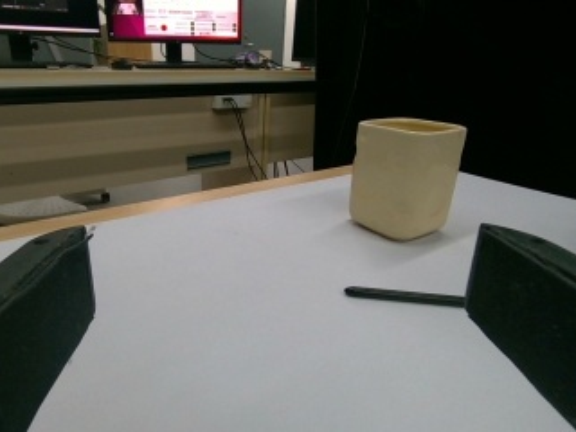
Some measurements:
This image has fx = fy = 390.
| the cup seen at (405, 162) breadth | 0.096m |
